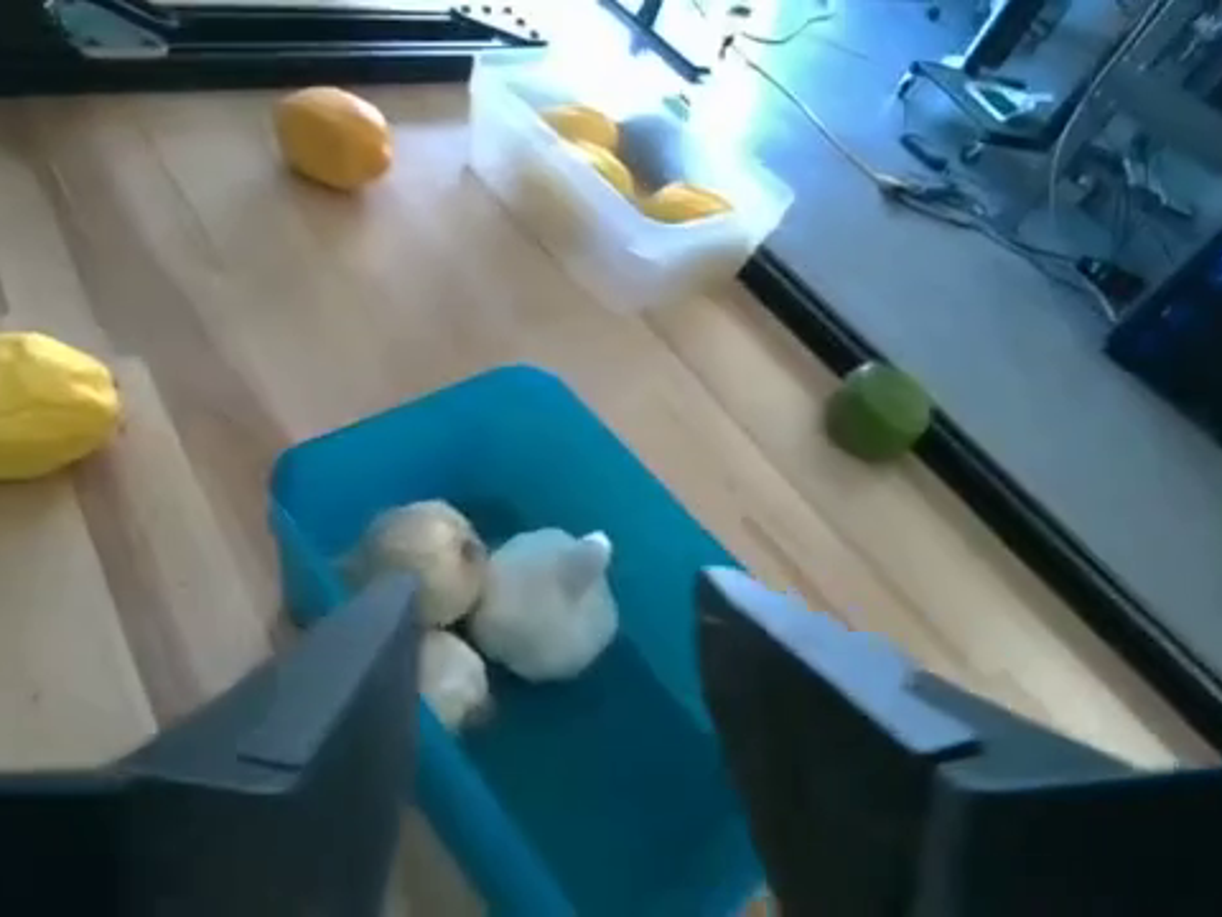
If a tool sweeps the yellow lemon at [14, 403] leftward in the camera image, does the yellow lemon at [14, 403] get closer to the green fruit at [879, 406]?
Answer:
no
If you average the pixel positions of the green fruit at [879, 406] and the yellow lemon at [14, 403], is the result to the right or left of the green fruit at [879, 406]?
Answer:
left
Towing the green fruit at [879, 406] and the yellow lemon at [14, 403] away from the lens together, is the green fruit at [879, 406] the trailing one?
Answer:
no
